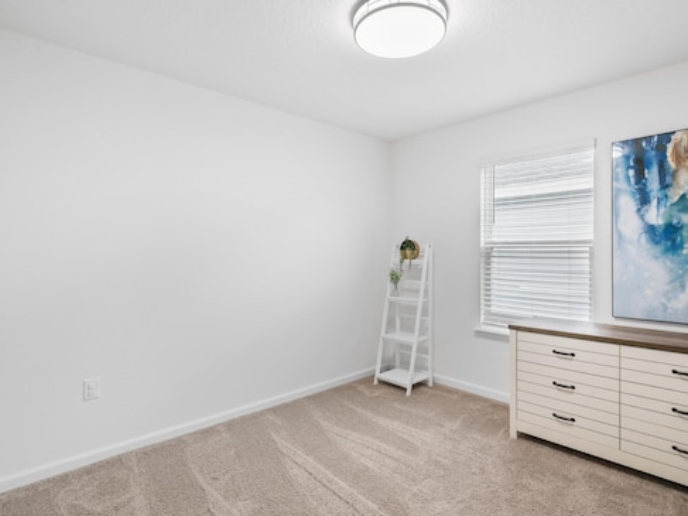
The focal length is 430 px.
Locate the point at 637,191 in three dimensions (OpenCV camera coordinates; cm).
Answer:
(187, -42, 259)

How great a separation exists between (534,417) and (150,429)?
246 centimetres

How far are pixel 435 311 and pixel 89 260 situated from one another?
2.70 m

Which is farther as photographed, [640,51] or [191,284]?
[191,284]

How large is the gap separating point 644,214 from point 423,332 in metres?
2.05

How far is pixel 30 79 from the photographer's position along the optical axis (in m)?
2.43

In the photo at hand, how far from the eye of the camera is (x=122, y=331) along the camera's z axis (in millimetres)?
2735

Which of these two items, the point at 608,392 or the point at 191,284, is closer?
the point at 608,392

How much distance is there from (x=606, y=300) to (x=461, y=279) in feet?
3.90

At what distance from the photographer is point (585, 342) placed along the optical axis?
239cm

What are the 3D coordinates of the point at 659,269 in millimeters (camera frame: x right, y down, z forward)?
(1938, 69, 2487)

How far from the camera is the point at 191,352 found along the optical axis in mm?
3019

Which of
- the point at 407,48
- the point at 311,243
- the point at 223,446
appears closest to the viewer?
the point at 407,48

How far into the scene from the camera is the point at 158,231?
9.43 ft

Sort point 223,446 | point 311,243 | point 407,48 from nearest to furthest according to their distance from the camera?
point 407,48 < point 223,446 < point 311,243

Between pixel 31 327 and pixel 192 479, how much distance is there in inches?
46.7

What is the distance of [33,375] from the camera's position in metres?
2.44

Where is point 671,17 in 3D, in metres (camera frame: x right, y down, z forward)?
(1.60, -1.17, 1.99)

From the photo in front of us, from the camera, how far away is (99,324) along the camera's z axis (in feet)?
8.68

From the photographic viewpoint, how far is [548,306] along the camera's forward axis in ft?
10.3

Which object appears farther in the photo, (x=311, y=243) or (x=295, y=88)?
(x=311, y=243)

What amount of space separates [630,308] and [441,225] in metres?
1.68

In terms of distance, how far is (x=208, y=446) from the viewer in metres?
2.77
